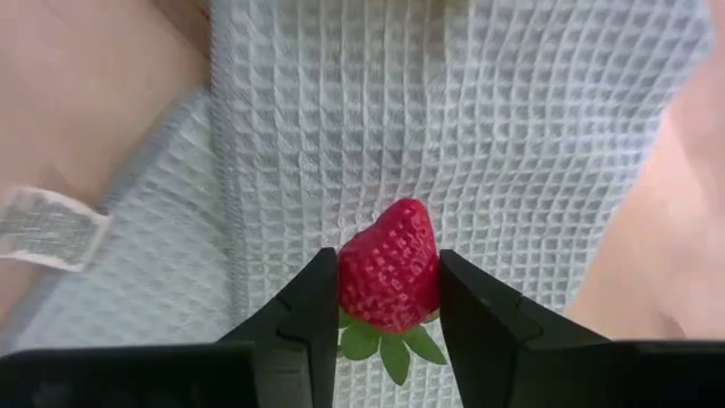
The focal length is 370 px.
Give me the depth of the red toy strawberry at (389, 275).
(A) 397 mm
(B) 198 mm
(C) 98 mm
(C)
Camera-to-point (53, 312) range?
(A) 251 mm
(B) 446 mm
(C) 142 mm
(C)
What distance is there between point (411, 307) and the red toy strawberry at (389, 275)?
11 mm
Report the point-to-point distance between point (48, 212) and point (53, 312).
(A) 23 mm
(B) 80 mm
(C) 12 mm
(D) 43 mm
(D)
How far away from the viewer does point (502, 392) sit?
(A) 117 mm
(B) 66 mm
(B)
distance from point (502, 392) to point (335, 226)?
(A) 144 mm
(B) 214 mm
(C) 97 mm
(C)
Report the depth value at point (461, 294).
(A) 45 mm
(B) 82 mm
(B)
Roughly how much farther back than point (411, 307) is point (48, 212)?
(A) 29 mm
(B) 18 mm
(A)
